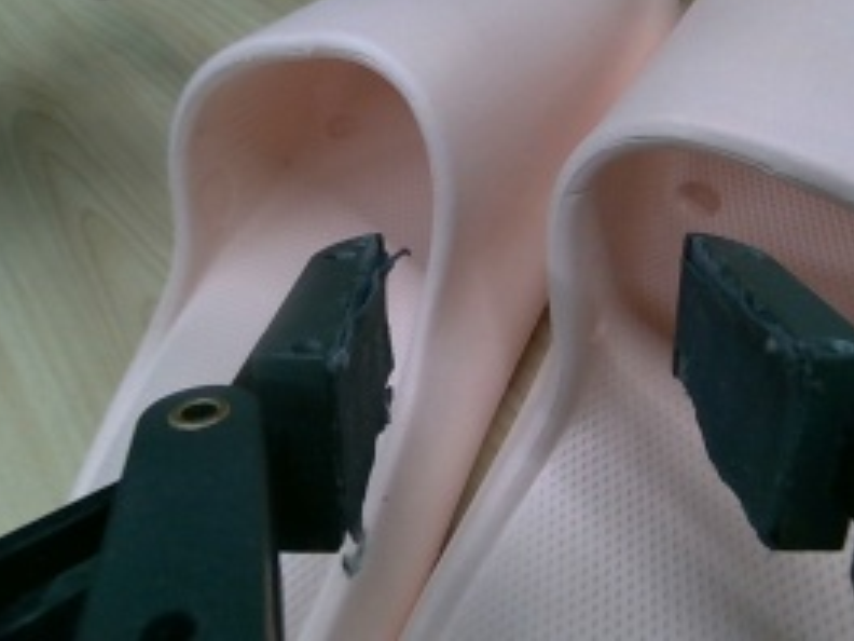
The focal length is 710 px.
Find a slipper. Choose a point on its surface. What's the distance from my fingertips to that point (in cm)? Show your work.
Where the fingertips would meet: pixel (533, 293), depth ≈ 11.2 cm
Slipper: pixel (506, 72), depth ≈ 15.5 cm
Ahead = object depth - fingertip depth = 15.5 - 11.2 = 4.3 cm
Right of the fingertips ≈ -0.3 cm
Down from the fingertips ≈ -4.6 cm
Distance = √(ahead² + right² + down²) = √(4.3² + (-0.3)² + (-4.6)²) = 6.3 cm
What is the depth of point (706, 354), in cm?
9.1
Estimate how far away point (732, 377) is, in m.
0.085
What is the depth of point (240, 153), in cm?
18.4
